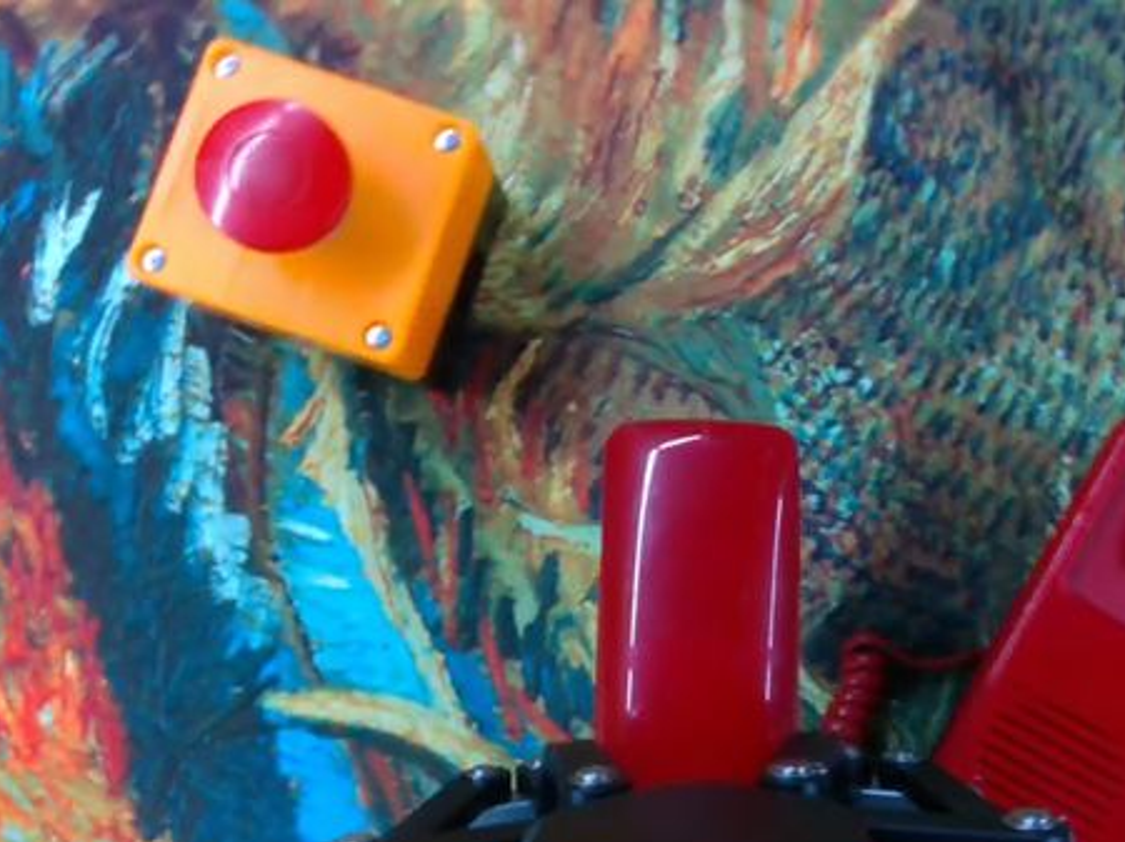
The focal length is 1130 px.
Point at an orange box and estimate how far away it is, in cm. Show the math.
Location: (323, 251)
Edges: (275, 331), (362, 86)
Span in pixels = √((362 - 275)² + (331 - 86)²) = 260 px
Real span ≈ 7.2 cm
Distance from the camera = focal length × real span / span in pixels = 1130 × 7.2 / 260 = 31.3 cm
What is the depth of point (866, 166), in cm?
38.0
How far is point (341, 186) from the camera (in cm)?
29.2
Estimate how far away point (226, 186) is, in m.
0.288
